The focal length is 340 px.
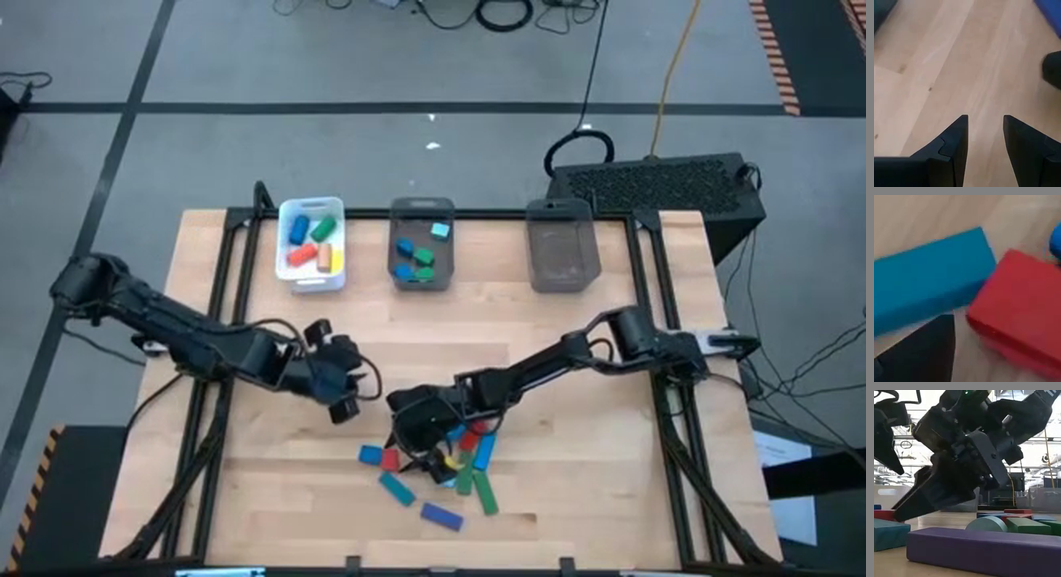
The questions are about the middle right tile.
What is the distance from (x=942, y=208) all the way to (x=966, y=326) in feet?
0.20

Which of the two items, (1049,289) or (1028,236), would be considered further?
(1028,236)

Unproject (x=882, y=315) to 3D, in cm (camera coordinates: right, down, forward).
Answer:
(-2.8, 0.9, 11.8)

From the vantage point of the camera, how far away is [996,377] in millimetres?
116

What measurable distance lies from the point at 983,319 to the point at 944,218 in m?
0.07

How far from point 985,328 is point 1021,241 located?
0.05 m

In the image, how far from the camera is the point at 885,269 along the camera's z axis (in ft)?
0.41

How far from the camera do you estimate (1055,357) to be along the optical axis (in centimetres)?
9.5

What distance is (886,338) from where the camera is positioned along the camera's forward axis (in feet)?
0.42

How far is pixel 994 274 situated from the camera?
111 mm

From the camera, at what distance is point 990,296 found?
10.7cm

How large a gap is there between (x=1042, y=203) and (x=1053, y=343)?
0.253 ft

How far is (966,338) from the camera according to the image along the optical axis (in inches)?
4.91

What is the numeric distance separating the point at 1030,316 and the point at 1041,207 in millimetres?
68

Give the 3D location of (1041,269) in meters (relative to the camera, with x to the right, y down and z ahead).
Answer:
(0.024, -0.006, 0.109)

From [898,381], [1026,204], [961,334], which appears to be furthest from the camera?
[1026,204]

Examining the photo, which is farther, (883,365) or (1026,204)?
(1026,204)

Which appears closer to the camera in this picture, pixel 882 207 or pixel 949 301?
pixel 949 301

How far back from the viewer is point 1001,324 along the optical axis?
0.334 feet

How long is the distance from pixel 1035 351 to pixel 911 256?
58 mm

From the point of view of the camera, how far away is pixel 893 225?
0.16m

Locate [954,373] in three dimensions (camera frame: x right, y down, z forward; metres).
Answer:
(-0.004, 0.029, 0.119)

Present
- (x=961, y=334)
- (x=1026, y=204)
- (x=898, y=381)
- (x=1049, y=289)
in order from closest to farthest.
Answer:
(x=898, y=381) < (x=1049, y=289) < (x=961, y=334) < (x=1026, y=204)
